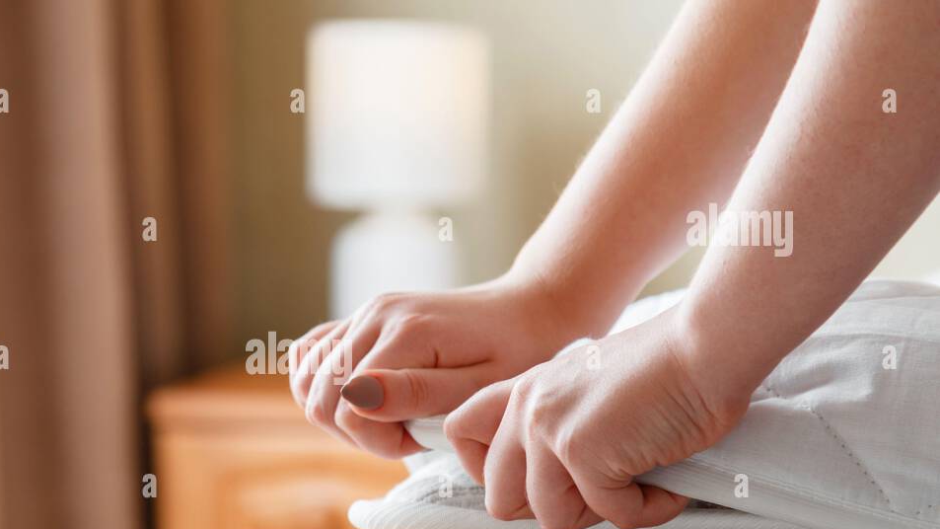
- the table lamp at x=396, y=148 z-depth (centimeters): 200.4
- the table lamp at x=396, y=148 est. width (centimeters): 20.0
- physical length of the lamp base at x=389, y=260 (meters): 0.145
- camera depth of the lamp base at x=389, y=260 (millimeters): 2027
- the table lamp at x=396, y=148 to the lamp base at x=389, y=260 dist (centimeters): 12.6
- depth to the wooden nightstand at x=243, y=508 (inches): 75.2
